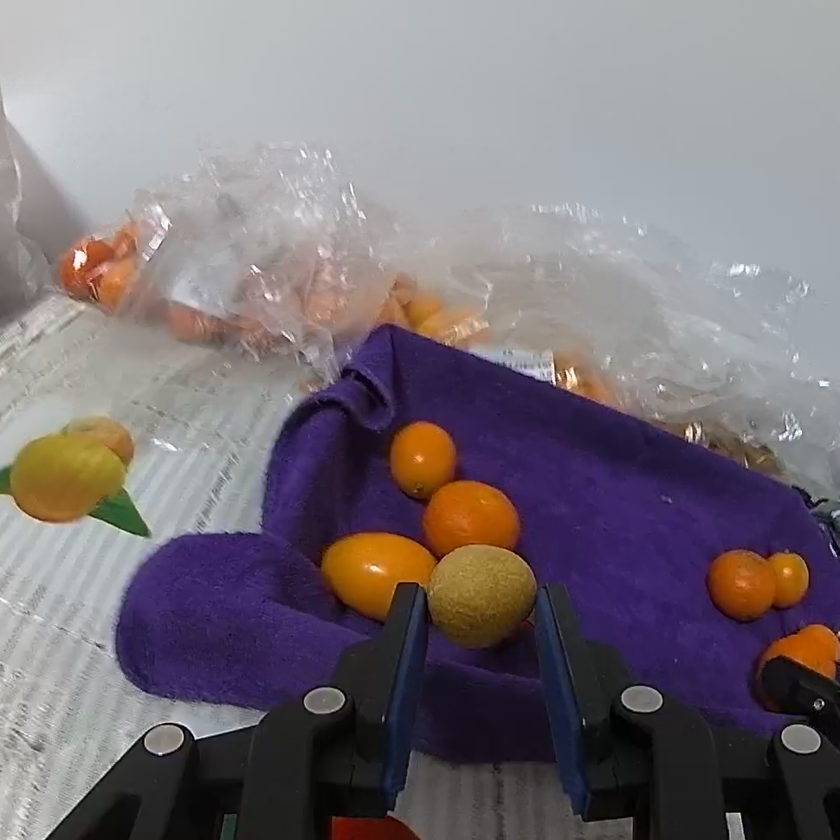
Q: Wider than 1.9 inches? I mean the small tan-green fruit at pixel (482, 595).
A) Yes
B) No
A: B)
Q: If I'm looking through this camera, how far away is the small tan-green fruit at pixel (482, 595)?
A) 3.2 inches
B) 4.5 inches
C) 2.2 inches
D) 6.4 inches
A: B)
